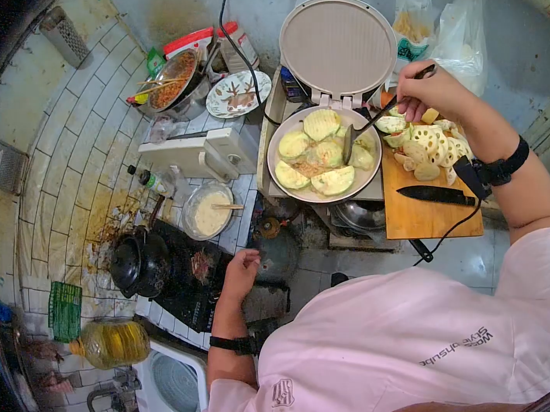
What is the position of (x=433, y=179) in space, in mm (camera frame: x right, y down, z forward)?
(375, -68, 479)

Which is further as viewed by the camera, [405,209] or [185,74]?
[185,74]

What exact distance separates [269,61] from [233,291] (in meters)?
0.70

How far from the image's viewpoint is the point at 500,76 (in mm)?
408

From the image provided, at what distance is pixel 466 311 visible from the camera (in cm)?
19.1

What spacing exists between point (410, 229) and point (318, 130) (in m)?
0.33

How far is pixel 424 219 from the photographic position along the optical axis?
0.47 meters

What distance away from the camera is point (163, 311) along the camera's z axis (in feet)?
2.73

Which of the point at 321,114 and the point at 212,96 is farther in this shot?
the point at 212,96

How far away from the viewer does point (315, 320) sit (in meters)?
0.33

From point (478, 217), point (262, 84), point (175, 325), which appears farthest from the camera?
point (175, 325)

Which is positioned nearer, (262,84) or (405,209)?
(405,209)

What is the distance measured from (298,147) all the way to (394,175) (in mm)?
245

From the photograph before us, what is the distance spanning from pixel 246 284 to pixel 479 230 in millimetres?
561

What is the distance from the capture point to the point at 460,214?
1.448 feet

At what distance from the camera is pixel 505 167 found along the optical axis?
19.7cm

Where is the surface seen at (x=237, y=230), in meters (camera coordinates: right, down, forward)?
(-0.133, 0.084, 0.819)

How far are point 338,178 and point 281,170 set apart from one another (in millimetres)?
135

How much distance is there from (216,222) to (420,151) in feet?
2.22

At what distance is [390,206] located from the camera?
1.652 feet

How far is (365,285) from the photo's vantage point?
374mm

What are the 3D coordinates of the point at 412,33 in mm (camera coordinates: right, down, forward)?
(282, -407, 371)

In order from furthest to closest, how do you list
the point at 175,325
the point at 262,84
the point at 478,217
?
the point at 175,325, the point at 262,84, the point at 478,217
